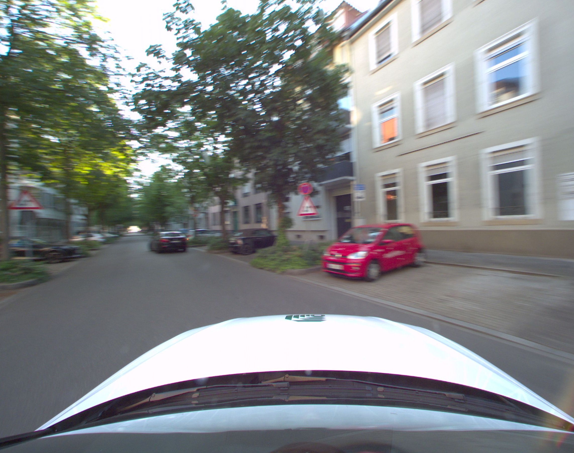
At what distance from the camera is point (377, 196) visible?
12.7 m

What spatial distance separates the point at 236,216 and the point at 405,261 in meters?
26.6

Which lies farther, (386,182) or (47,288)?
(386,182)

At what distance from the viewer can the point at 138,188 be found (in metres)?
36.1

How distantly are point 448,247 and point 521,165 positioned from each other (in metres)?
3.75

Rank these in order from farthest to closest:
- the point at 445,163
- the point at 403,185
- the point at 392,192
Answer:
the point at 392,192 > the point at 403,185 > the point at 445,163

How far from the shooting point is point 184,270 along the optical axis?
941cm

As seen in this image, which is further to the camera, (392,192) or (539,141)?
(392,192)

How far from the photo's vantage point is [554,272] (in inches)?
222

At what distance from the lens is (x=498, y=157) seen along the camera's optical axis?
326 inches

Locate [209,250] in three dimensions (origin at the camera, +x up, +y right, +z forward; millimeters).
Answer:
(-1684, -5417, 17749)

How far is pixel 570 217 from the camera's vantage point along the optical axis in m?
6.74

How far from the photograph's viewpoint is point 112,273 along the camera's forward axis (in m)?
9.78

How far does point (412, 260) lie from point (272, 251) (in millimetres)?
4794

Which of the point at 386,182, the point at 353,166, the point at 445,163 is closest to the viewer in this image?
the point at 445,163

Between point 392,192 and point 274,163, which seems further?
point 392,192

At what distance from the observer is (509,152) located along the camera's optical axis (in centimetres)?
798

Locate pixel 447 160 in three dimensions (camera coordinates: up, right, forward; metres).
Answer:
(2.69, 6.67, 9.62)

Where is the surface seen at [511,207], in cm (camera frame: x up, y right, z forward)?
(66, 776, 792)

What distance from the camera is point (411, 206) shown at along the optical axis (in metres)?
11.1

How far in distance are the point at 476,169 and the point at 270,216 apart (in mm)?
16607

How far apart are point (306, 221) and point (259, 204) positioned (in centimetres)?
843

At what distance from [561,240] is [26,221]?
4229 cm
